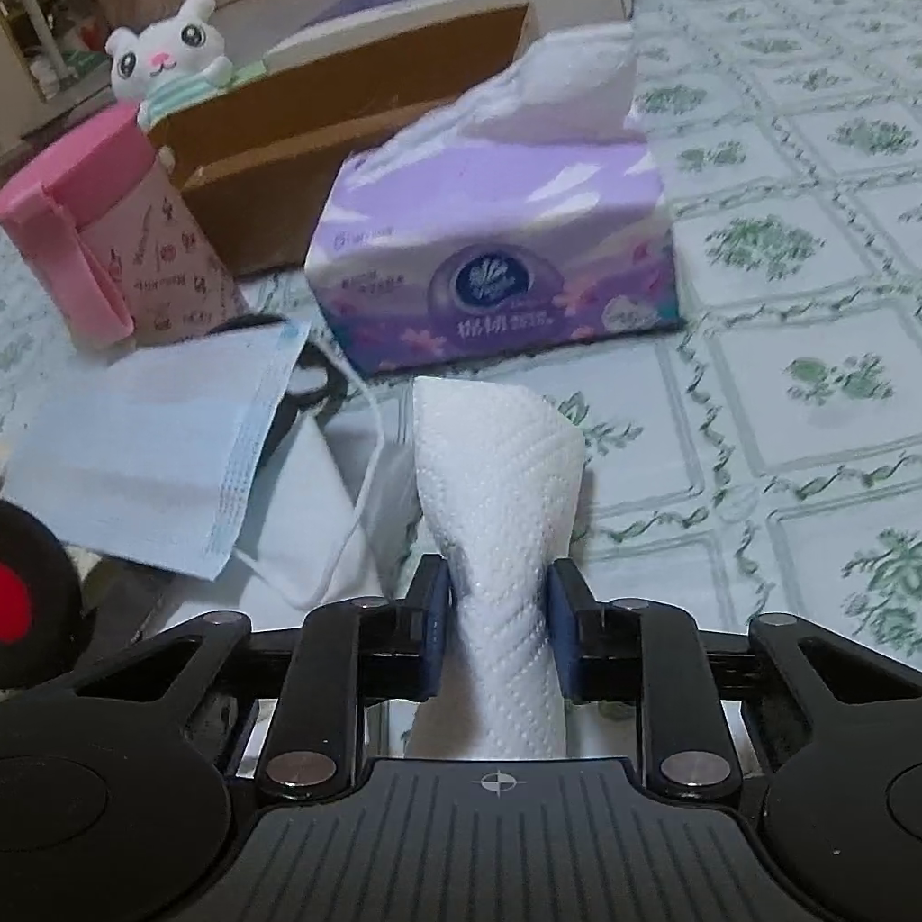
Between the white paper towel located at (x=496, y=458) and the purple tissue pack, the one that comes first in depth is the white paper towel.
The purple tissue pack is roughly 83 mm across.
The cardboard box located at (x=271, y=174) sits 319 mm from the camera.
